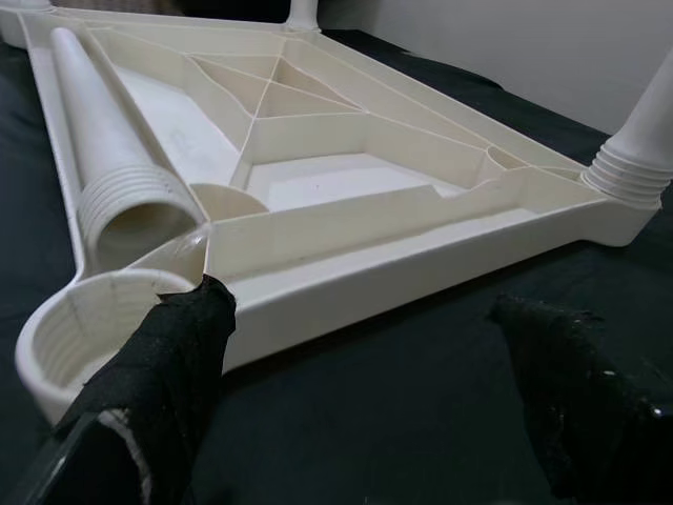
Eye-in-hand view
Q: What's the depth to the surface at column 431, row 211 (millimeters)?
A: 241
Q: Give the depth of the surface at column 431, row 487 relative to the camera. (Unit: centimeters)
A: 13
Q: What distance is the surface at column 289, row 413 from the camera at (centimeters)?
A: 14
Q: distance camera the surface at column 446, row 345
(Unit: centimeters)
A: 18
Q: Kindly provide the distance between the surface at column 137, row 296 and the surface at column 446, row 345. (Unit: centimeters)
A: 12
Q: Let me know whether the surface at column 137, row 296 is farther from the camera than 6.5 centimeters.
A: Yes.
